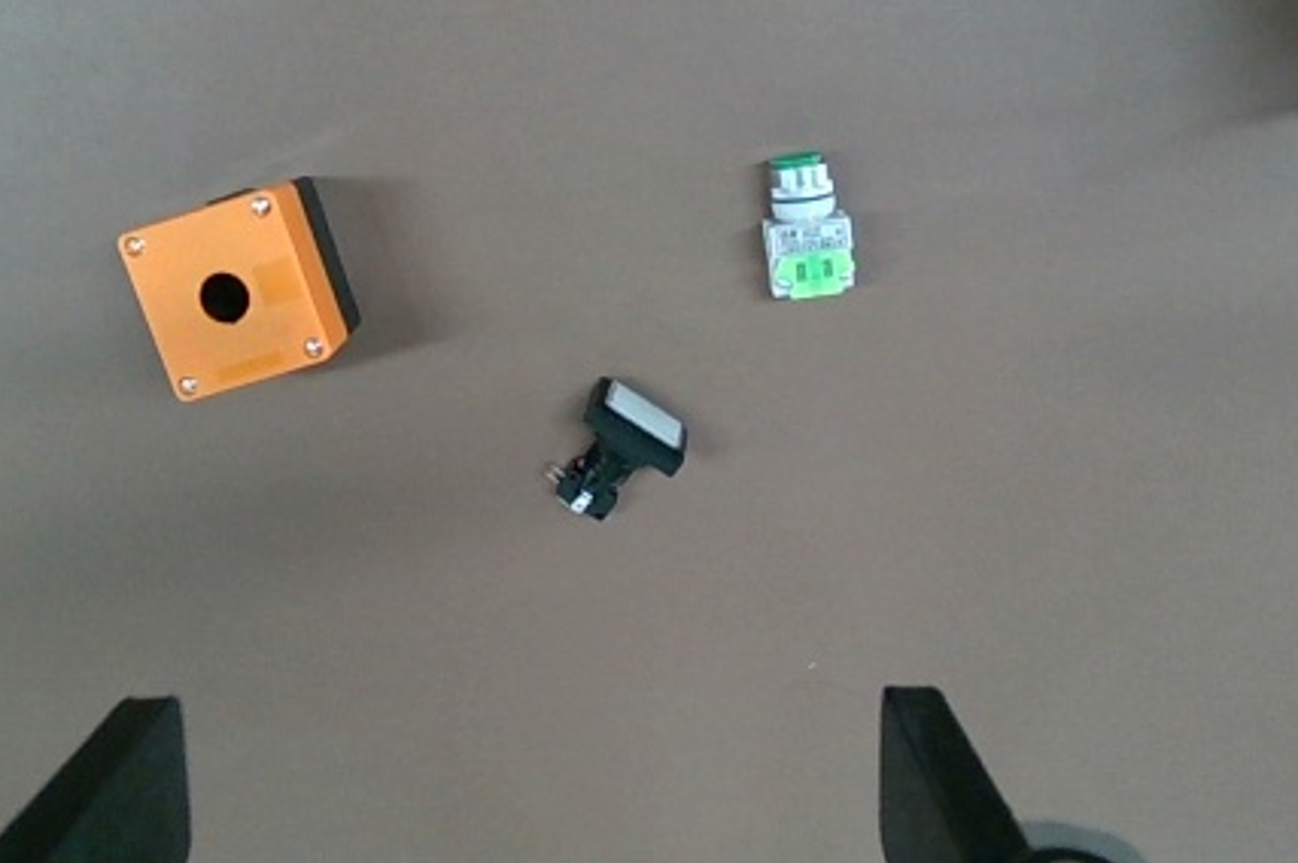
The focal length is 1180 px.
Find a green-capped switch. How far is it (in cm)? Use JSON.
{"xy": [810, 232], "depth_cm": 52.7}
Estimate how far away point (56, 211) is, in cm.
55.0
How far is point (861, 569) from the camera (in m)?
0.586
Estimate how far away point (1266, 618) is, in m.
0.591
